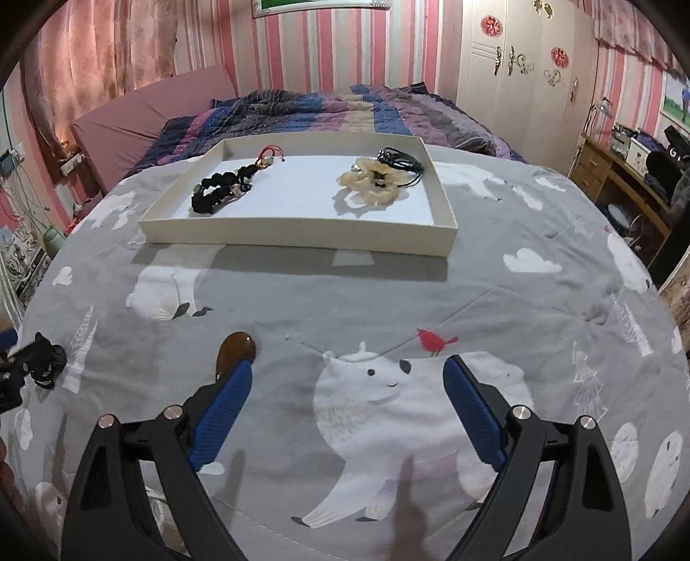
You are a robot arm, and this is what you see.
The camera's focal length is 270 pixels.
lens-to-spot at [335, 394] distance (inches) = 6.1
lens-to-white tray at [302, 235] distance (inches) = 9.0
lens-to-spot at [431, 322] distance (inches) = 7.4
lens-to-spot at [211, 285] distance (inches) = 8.4
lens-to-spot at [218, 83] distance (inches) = 74.5
